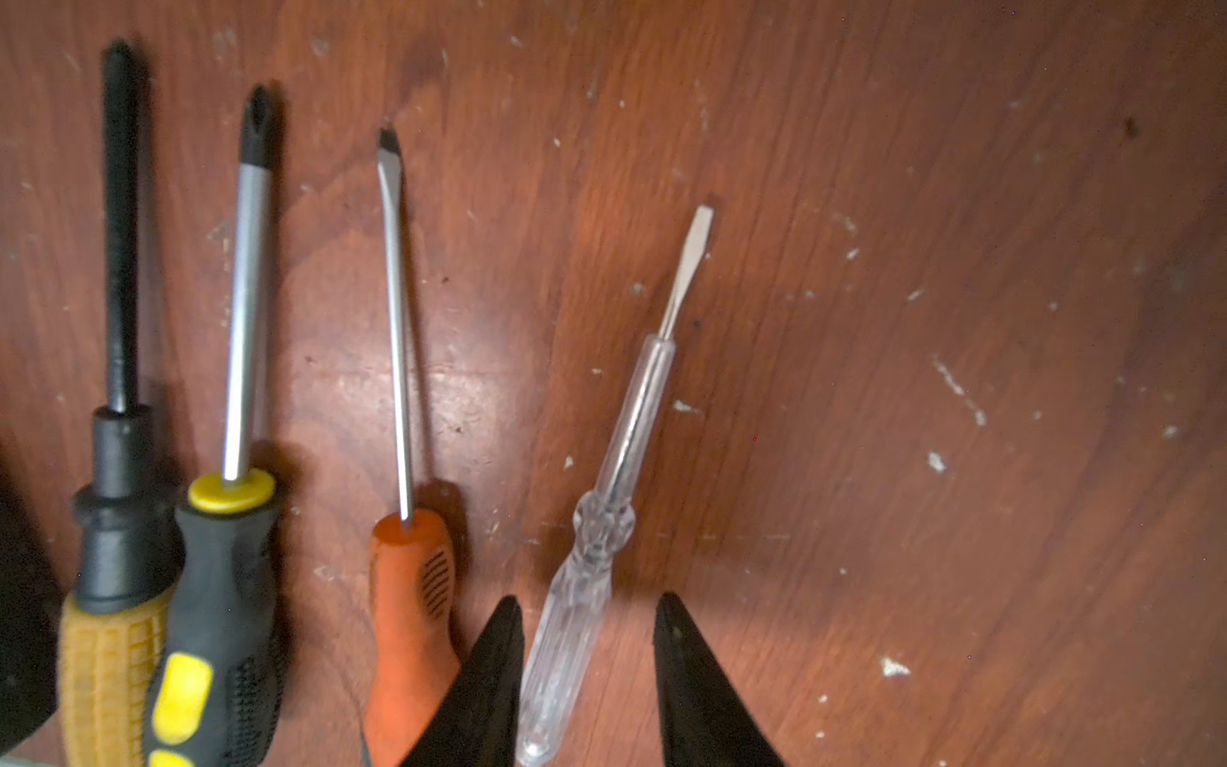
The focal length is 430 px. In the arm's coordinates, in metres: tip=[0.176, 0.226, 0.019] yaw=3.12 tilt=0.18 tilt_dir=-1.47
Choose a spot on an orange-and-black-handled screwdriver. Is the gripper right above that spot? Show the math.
Orange-and-black-handled screwdriver: at (411, 541)
Where the gripper would land: (602, 596)
Gap right in the picture ≈ -0.041 m
Gap up in the picture ≈ 0.018 m
Picture right, in the arm's axes = (cos(yaw), sin(yaw)) = (cos(3.12), sin(3.12)) = (-1.000, 0.022)
Picture up, in the arm's axes = (-sin(yaw), cos(yaw)) = (-0.022, -1.000)
Move = gap right × picture right + gap up × picture up = -0.041 × (-1.000, 0.022) + 0.018 × (-0.022, -1.000) = (0.041, -0.019) m
Target = tip + move = (0.176, 0.226) + (0.041, -0.019) = (0.217, 0.207) m
Distance to move = √(0.041² + (-0.019)²) = 0.045 m
Lined up (within 0.02 m)? 0.045 ≥ 0.02, so no
